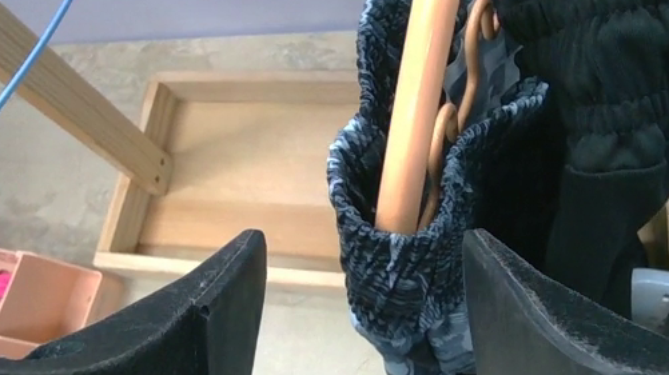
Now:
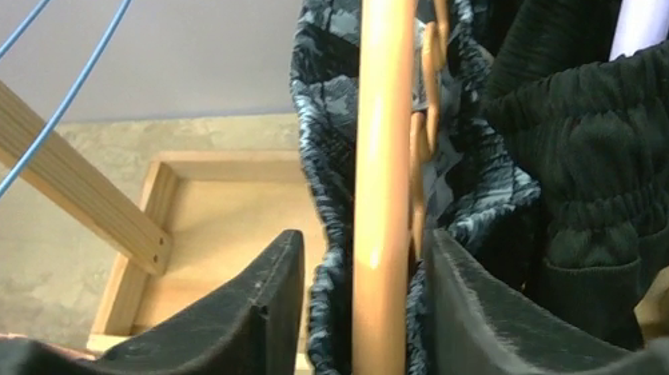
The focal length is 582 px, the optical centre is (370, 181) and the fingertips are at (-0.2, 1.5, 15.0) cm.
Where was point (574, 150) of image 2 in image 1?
[601, 50]
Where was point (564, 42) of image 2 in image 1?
out of view
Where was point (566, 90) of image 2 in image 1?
out of view
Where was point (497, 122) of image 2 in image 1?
[517, 30]
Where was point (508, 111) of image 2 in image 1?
[529, 17]
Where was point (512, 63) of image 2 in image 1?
out of view
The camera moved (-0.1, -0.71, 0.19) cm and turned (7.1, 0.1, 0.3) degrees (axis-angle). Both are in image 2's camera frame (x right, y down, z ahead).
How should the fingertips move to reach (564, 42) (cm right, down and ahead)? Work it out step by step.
Same point in image 1: out of view, so can't triangulate
Depth by eye ~ 20.9 cm
Right of the camera = (x - centre x) * depth / focal length = (564 - 370) * 20.9 / 582 = 7.0 cm
Down from the camera = (y - centre y) * depth / focal length = (42 - 181) * 20.9 / 582 = -5.0 cm
Offset = (right, down, depth) - fingertips = (7.0, -5.0, 20.9) - (-0.2, 1.5, 15.0) = (7.2, -6.5, 5.9) cm
If I closed now, would that point be between the fingertips? no
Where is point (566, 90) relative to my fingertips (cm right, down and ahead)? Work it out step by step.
Same point in image 1: out of view, so can't triangulate
Depth by eye ~ 13.2 cm
Right of the camera = (x - centre x) * depth / focal length = (566 - 370) * 13.2 / 582 = 4.4 cm
Down from the camera = (y - centre y) * depth / focal length = (90 - 181) * 13.2 / 582 = -2.1 cm
Offset = (right, down, depth) - fingertips = (4.4, -2.1, 13.2) - (-0.2, 1.5, 15.0) = (4.6, -3.6, -1.8) cm
If I closed now, would that point be between the fingertips? no
